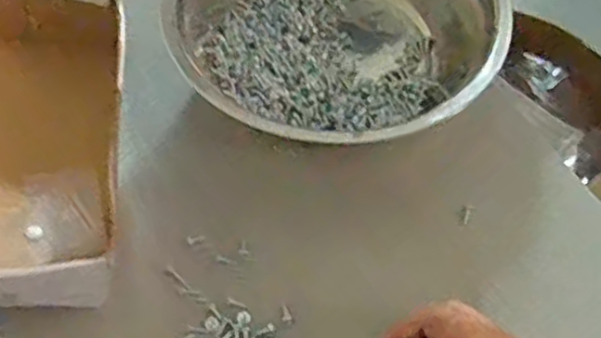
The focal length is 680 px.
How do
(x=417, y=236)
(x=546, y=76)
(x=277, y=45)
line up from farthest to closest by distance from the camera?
(x=546, y=76), (x=277, y=45), (x=417, y=236)

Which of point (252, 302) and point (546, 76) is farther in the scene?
point (546, 76)

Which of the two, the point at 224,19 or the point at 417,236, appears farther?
the point at 224,19

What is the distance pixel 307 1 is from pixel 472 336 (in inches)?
12.56

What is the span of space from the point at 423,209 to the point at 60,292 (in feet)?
0.823

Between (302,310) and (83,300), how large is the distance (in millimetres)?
140

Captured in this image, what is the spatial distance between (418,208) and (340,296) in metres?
0.088

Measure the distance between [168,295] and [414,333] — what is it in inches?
6.25

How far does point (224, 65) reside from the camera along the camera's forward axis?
53.1 cm

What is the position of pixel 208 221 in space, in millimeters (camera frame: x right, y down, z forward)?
(-64, 36, 474)

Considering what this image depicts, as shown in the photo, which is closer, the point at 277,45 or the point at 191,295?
the point at 191,295

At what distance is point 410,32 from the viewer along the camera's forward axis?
570mm

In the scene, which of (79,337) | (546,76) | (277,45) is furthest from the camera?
(546,76)

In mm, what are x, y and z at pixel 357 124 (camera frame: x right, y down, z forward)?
(42, -33, 505)

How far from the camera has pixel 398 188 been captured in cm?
49.4

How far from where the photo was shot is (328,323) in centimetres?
44.1

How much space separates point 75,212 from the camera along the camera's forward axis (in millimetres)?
481

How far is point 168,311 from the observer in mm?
439

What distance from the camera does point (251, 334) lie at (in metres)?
0.433

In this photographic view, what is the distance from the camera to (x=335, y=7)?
0.589 metres

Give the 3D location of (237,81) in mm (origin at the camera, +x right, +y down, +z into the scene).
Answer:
(-49, -68, 525)

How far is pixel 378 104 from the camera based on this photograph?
52.0 cm

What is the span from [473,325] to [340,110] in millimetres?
190
